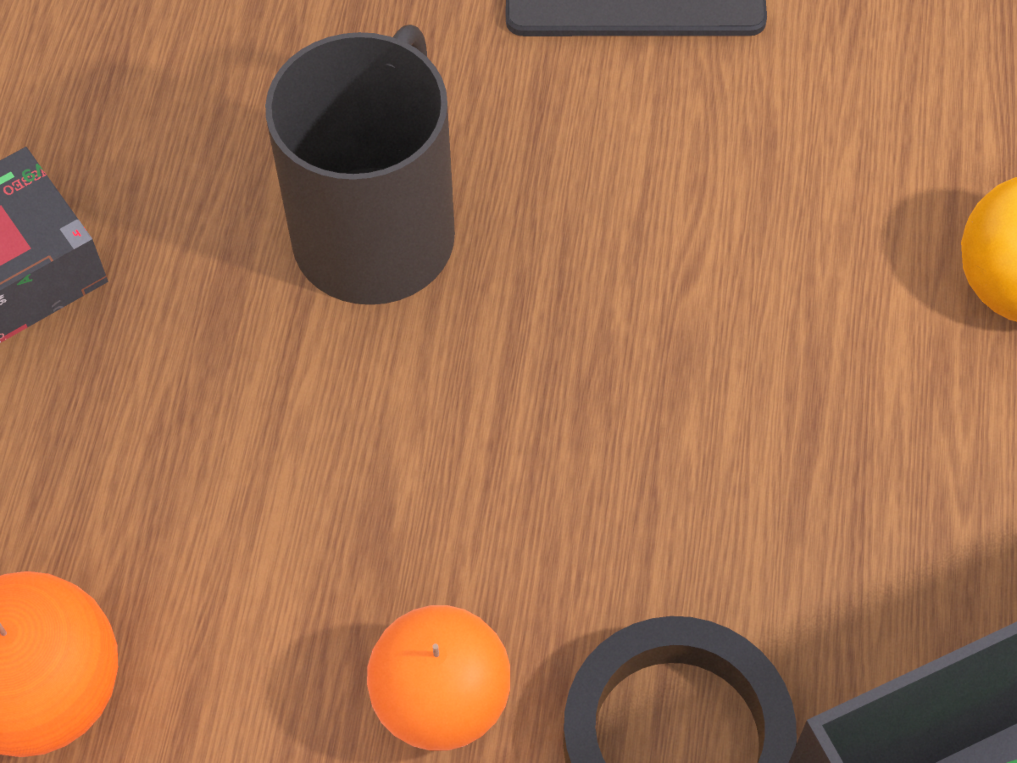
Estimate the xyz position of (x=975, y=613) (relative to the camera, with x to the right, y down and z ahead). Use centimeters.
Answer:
(22.2, 11.0, 87.8)

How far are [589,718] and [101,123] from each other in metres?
0.436

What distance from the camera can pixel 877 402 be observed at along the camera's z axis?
0.933 m

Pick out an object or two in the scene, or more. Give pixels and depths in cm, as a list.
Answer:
- mug [359,130]: 96.9 cm

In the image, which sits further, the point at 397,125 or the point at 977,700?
the point at 397,125

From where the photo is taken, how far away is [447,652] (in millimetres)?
808

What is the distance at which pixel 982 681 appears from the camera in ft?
2.421

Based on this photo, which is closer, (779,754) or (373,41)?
(779,754)

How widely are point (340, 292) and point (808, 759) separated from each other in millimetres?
379

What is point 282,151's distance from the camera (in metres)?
0.870

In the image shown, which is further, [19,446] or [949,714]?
[19,446]

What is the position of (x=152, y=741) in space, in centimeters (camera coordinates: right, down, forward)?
(-16.4, 16.6, 85.1)

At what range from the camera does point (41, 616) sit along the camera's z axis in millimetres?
802

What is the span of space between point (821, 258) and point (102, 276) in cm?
37.7

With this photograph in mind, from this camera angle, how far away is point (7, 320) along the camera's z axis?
3.087 ft

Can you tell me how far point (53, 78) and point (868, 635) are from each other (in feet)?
1.767

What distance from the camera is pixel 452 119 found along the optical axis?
1019mm

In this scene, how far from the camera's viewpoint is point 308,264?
0.951 meters
